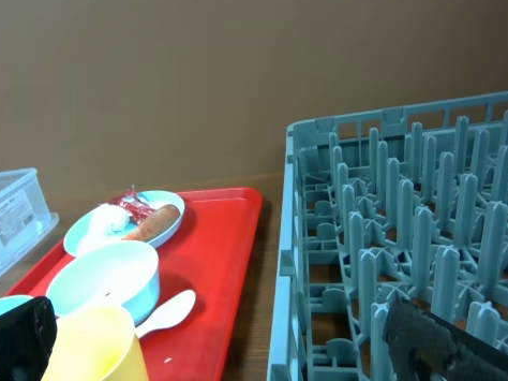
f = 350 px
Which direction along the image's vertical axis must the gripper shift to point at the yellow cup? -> down
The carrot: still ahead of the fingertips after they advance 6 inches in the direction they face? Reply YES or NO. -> YES
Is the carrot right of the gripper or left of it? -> left
